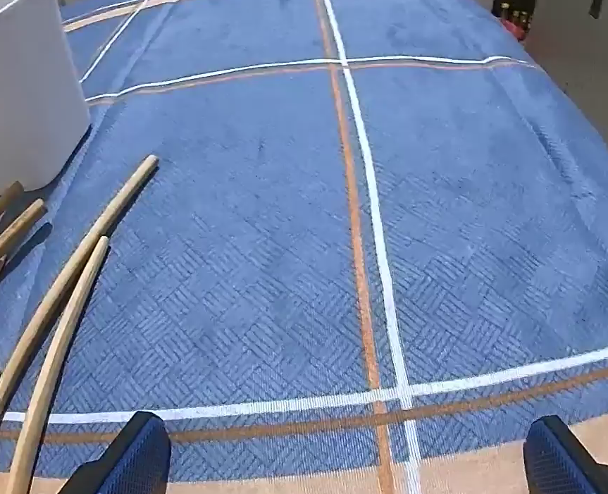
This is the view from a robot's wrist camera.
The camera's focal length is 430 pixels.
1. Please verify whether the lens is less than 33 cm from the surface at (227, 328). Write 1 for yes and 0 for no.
1
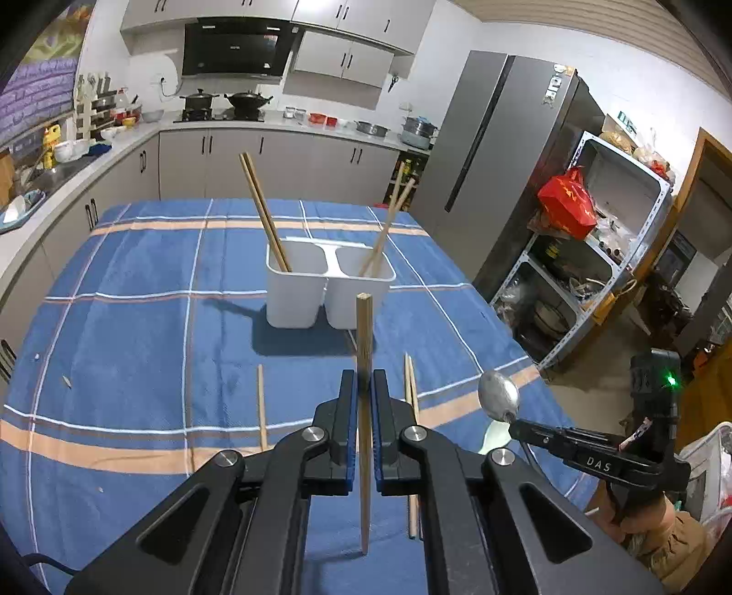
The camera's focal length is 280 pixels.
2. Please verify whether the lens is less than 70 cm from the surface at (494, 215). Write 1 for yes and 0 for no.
0
